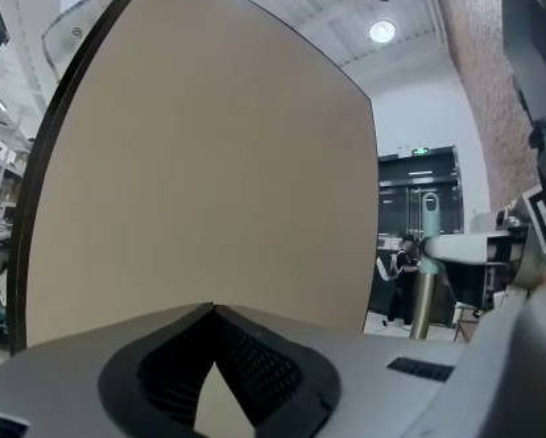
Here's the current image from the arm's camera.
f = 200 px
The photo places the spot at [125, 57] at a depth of 20 cm.
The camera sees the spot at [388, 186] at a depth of 373 cm.
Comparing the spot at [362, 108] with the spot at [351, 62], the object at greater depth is the spot at [351, 62].
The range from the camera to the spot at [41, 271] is 14 cm.
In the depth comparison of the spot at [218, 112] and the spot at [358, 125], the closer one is the spot at [218, 112].
